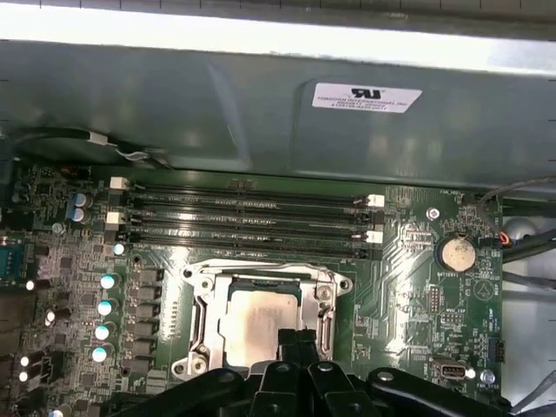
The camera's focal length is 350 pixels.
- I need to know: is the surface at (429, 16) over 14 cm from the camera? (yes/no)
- no
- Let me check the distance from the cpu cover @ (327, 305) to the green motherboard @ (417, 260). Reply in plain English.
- From the cpu cover @ (327, 305) to the green motherboard @ (417, 260) it is 6.2 cm.
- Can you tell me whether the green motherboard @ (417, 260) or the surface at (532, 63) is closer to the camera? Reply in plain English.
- Of the green motherboard @ (417, 260) and the surface at (532, 63), the shallower in depth is the surface at (532, 63).
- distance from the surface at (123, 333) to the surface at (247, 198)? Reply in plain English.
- The distance of the surface at (123, 333) from the surface at (247, 198) is about 10.8 cm.
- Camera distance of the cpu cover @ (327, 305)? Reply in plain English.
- From the look of it, the cpu cover @ (327, 305) is 20.1 cm from the camera.
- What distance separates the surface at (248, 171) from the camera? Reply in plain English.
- Measured from the camera, the surface at (248, 171) is 21.2 cm away.
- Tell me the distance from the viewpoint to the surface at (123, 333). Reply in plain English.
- The camera is separated from the surface at (123, 333) by 20.3 cm.
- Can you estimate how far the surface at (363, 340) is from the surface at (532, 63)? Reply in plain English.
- The distance of the surface at (532, 63) from the surface at (363, 340) is about 17.3 cm.
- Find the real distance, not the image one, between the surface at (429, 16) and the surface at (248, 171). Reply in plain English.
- A string stretched from the surface at (429, 16) to the surface at (248, 171) would measure 15.5 cm.
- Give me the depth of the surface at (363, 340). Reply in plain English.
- The surface at (363, 340) lies at roughly 20.3 cm from the camera.
